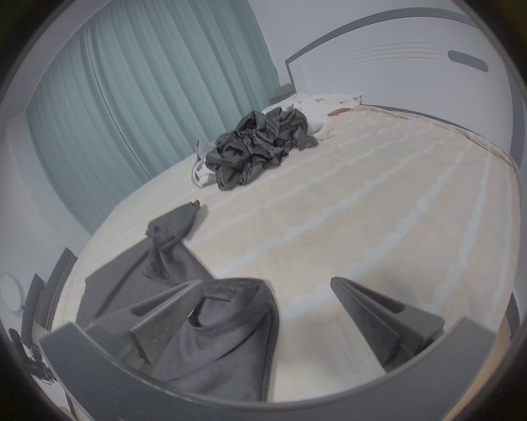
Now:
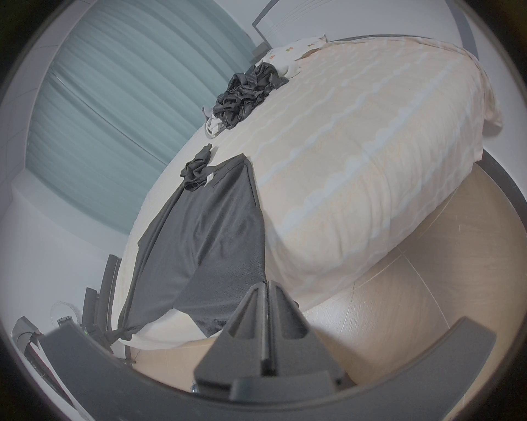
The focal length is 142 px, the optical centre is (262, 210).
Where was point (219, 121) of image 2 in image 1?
[211, 172]
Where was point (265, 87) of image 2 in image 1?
[285, 143]
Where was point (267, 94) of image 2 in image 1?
[285, 154]
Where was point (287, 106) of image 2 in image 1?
[326, 208]
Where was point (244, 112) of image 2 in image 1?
[250, 174]
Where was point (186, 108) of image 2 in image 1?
[189, 125]
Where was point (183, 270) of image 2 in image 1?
out of view
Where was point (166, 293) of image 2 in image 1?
out of view
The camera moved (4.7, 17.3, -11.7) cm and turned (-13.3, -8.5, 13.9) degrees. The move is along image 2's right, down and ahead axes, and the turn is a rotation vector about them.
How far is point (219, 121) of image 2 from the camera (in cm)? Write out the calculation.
Match in image 1: (211, 172)
Lens distortion: too large to triangulate
Depth ~ 45.2 cm
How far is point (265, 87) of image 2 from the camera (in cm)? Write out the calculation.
Match in image 1: (285, 143)
Lens distortion: too large to triangulate
Depth ~ 42.4 cm
